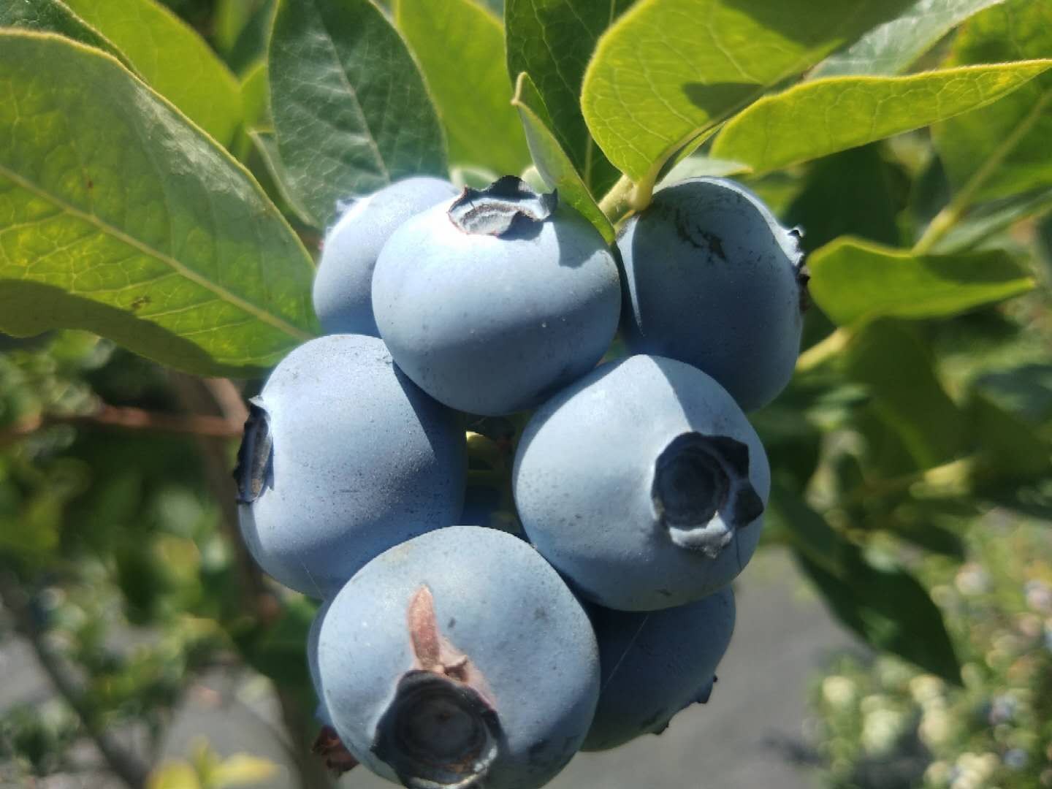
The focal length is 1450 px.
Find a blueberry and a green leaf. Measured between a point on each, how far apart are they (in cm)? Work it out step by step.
Blueberry: at (343, 463), depth ≈ 9.0 cm
Green leaf: at (908, 282), depth ≈ 11.9 cm
Gap across the image ≈ 4.5 cm
Depth gap = 11.9 − 9.0 = 2.9 cm
Distance = √(gap across the image² + depth gap²) = √(4.5² + 2.9²) = 5.4 cm
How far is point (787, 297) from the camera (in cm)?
9.3
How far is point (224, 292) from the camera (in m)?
0.099
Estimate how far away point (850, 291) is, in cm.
12.4
